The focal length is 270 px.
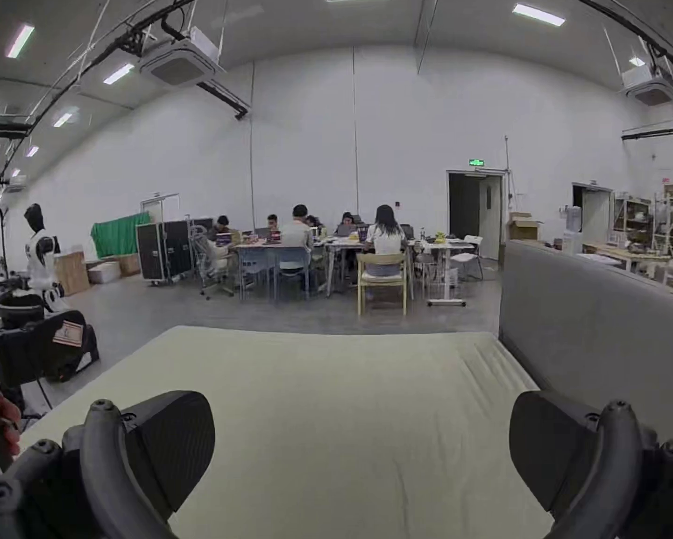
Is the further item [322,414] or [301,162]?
[301,162]

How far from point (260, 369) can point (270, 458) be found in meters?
0.517

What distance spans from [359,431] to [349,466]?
0.142m

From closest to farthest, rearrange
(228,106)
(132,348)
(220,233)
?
(132,348) < (220,233) < (228,106)

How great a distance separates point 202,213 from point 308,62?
4673 millimetres

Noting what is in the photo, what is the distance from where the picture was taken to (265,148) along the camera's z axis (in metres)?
5.855

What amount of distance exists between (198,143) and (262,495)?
7.670 m

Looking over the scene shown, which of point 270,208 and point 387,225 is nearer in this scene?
point 387,225

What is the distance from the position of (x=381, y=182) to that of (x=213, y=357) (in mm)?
5285

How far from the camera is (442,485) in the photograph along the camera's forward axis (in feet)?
1.571

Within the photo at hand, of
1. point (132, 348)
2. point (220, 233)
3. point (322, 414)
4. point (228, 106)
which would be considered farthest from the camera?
point (228, 106)

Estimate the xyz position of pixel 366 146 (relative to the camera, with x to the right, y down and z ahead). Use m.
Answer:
(0.641, -2.752, 5.523)

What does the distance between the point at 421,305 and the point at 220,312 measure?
8.545 feet

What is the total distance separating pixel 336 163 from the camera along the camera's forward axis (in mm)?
5701

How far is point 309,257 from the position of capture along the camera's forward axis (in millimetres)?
3271

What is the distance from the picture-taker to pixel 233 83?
18.348 feet

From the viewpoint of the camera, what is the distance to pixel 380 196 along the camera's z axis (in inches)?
224.87

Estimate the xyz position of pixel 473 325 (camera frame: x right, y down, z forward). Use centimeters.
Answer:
(144.3, 59.3, 251.9)

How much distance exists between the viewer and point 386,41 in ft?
15.600

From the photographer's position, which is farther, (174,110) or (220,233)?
(174,110)

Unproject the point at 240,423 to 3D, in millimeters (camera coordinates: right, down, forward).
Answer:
(-333, 511, 765)

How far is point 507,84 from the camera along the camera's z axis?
4576mm

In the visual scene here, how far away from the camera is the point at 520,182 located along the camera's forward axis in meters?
5.113
